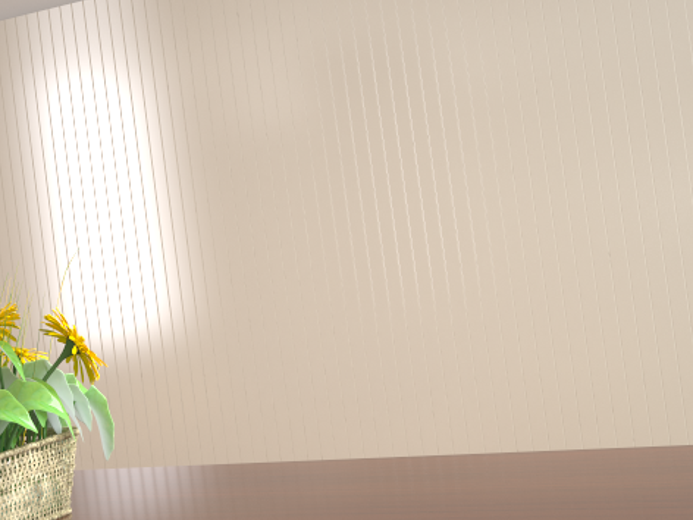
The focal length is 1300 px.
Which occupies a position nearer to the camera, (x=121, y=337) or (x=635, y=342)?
(x=635, y=342)

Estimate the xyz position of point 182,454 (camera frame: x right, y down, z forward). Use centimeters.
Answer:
(-56, 66, 445)

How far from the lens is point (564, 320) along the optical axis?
384cm

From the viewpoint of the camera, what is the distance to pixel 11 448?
132 cm

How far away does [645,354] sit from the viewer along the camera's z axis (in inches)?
148

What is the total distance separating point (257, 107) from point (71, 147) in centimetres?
77

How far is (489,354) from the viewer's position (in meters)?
3.95

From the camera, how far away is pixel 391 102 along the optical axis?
403cm

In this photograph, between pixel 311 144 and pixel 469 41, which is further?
pixel 311 144

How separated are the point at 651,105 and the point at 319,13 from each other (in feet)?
3.60

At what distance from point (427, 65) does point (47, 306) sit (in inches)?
66.2

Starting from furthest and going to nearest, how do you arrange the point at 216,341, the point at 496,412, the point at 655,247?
1. the point at 216,341
2. the point at 496,412
3. the point at 655,247

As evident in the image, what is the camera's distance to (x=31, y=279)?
4686 mm

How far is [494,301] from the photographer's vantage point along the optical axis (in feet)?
12.9

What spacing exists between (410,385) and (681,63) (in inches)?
50.1

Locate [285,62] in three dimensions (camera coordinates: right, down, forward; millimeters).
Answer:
(-198, -640, 4181)

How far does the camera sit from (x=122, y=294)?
452 centimetres

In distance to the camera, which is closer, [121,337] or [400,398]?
[400,398]

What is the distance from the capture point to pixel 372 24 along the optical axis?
4.04 meters

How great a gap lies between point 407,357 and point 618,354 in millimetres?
663

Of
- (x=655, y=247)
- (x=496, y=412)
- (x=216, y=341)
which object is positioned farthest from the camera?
(x=216, y=341)

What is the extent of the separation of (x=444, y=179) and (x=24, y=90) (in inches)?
65.0

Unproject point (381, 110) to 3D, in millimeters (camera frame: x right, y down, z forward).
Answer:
(108, -467, 4050)
